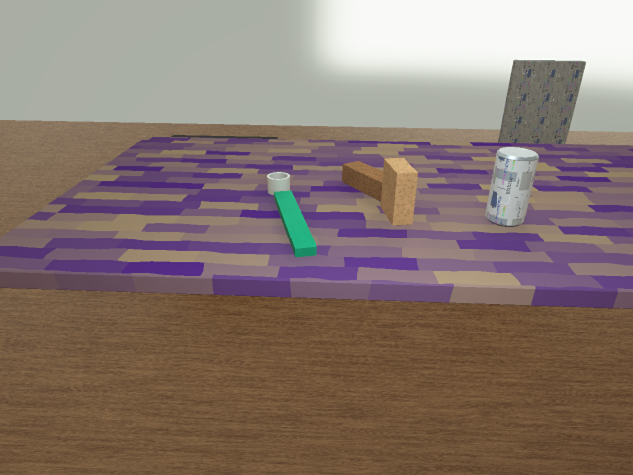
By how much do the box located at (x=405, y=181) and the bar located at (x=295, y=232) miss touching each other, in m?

0.15

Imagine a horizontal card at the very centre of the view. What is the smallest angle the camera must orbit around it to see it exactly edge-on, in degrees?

27

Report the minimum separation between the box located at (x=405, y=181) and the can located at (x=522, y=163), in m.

0.13

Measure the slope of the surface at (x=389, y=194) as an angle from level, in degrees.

90

